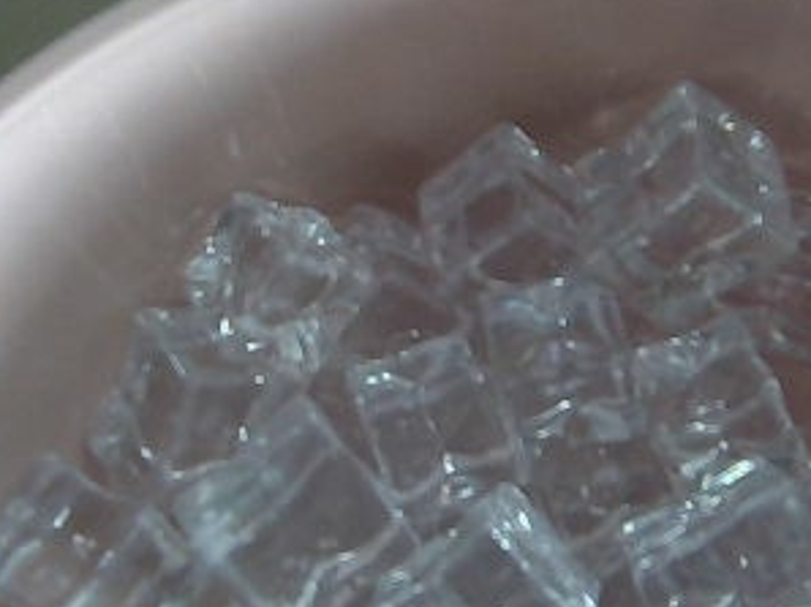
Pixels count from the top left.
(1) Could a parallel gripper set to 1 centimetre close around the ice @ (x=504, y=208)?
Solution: No
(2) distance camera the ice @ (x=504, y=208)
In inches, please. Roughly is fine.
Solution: 7 inches
